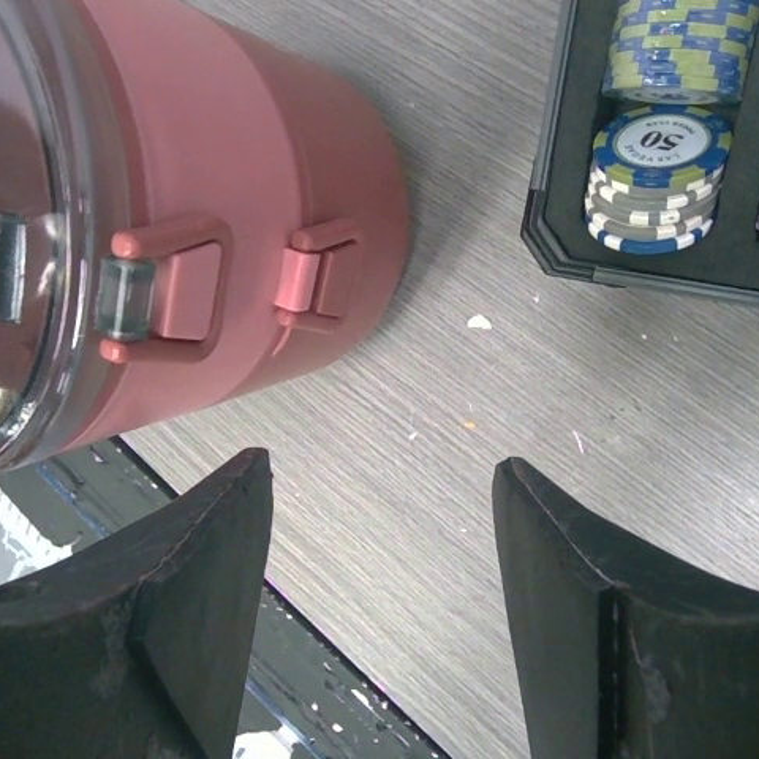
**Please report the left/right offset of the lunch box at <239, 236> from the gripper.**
left: 3.7 centimeters

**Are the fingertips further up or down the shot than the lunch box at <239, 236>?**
down

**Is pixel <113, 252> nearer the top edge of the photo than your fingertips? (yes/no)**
yes

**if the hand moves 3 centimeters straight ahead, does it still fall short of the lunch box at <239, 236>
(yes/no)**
yes

